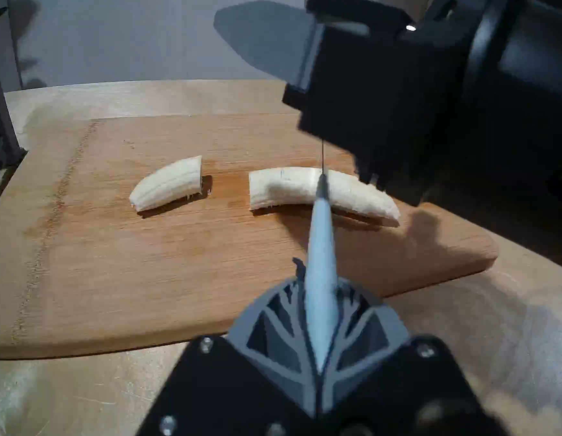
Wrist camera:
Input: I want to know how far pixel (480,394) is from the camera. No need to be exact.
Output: Around 16 centimeters.
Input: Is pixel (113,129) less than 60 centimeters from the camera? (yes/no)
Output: Yes.
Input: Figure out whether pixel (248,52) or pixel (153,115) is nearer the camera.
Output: Pixel (248,52).
